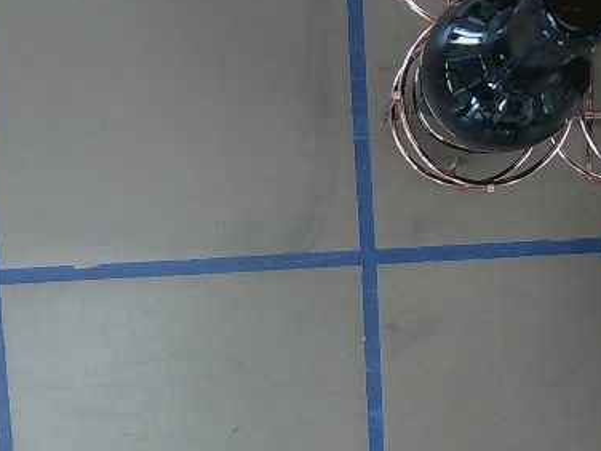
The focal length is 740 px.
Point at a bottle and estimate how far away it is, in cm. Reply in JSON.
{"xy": [505, 66], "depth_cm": 27.7}
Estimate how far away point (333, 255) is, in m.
0.477
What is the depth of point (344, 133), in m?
0.471
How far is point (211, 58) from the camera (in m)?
0.467
